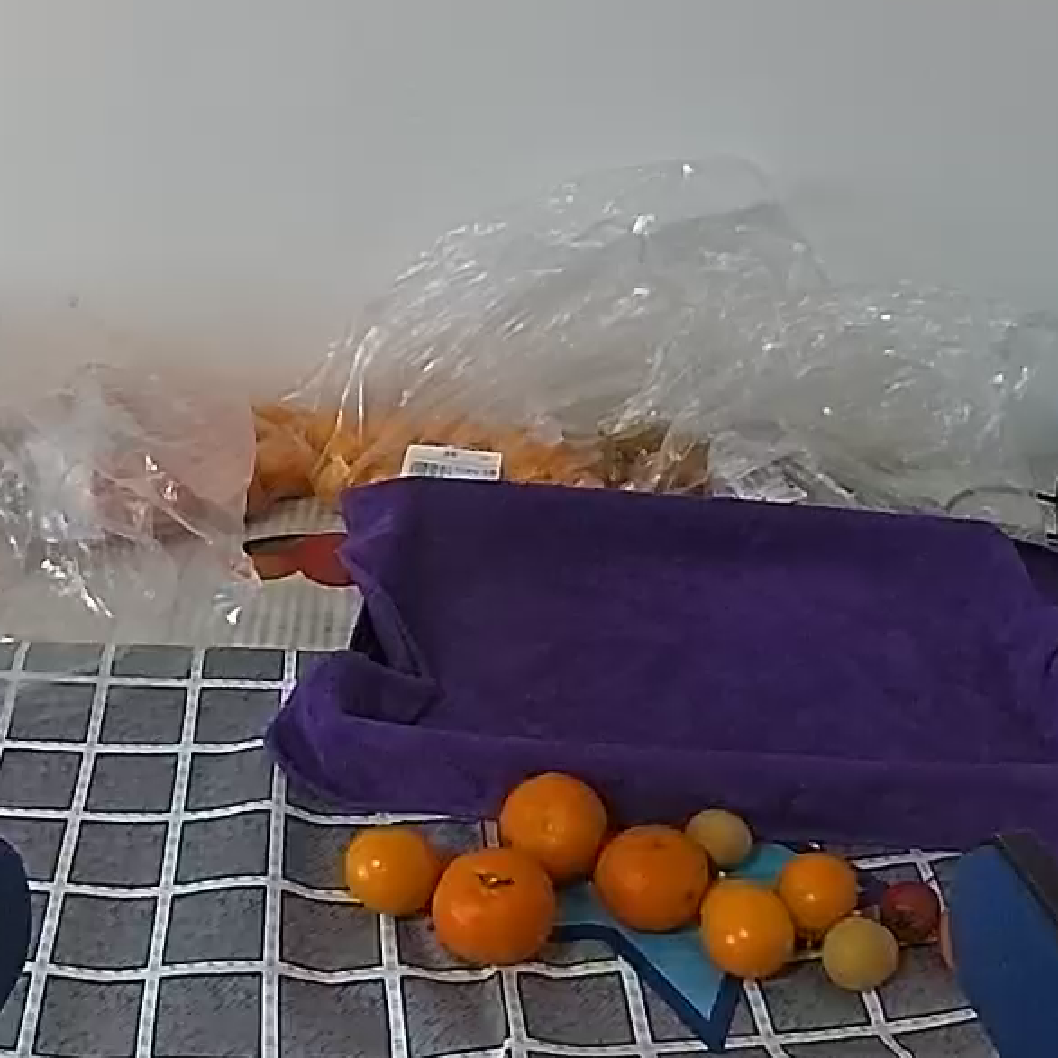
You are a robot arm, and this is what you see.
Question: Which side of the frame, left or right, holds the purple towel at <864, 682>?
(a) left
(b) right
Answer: b

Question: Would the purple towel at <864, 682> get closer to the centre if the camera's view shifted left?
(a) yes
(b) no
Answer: b

